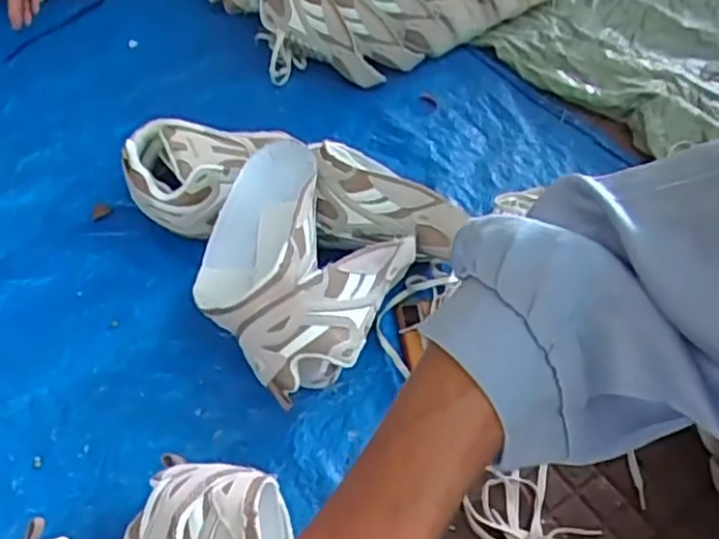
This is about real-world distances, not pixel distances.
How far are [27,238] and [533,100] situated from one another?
810 millimetres

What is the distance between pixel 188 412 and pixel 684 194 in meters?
0.63

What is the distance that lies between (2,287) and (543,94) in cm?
87.2

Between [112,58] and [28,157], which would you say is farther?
[112,58]

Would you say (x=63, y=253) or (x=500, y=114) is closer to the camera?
(x=63, y=253)

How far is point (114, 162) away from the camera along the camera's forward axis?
101.6cm

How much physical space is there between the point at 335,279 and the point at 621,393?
0.43m

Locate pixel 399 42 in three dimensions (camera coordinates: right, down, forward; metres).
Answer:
(0.065, -0.368, 1.137)

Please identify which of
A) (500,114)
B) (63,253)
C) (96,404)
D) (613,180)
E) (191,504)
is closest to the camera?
(613,180)

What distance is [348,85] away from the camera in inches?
44.82

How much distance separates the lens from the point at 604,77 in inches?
47.16

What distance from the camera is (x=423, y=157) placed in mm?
1062

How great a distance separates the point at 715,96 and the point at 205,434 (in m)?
1.00

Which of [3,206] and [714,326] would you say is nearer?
[714,326]

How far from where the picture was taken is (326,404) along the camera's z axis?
799 mm

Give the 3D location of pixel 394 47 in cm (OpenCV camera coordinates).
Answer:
(5.7, -36.0, 113.8)

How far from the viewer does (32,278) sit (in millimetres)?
891

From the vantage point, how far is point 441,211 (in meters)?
0.83

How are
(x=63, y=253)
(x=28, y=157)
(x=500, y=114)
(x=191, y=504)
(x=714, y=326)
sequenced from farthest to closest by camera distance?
(x=500, y=114), (x=28, y=157), (x=63, y=253), (x=191, y=504), (x=714, y=326)

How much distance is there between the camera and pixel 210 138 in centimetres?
90.0

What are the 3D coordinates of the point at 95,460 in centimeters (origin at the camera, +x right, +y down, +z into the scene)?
(-28.1, 20.3, 74.5)

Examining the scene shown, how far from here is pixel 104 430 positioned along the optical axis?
0.77 metres

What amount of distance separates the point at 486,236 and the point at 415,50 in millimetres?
931
